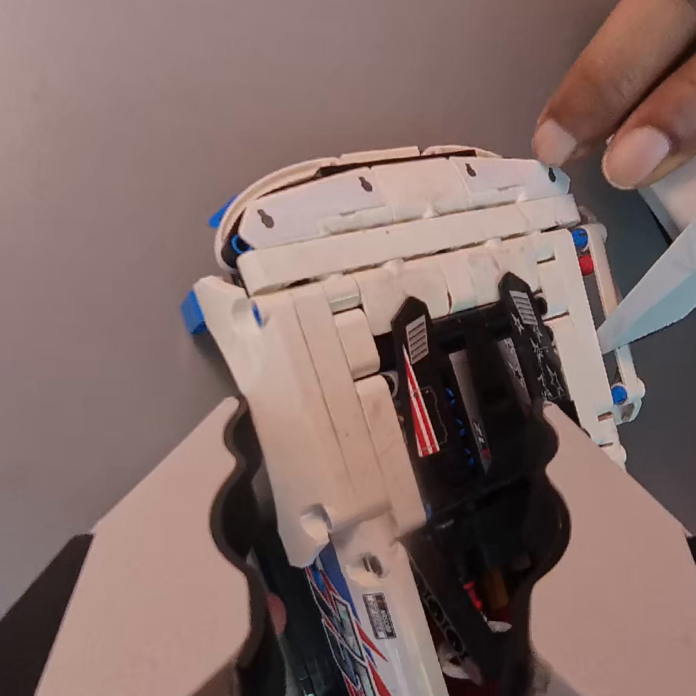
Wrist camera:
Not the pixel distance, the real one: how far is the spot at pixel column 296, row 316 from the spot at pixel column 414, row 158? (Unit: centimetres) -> About 6.1 centimeters
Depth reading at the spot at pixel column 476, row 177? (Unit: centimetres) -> About 16.5 centimeters
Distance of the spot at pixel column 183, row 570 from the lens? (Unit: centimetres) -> About 8.2 centimeters
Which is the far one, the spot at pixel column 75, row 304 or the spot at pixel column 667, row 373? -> The spot at pixel column 667, row 373
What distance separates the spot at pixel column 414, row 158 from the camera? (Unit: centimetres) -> About 16.7 centimeters
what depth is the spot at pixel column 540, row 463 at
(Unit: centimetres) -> About 11.4 centimeters
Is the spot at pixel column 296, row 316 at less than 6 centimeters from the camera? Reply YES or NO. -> NO
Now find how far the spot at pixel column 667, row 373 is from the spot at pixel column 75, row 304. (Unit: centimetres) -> About 22.7 centimeters
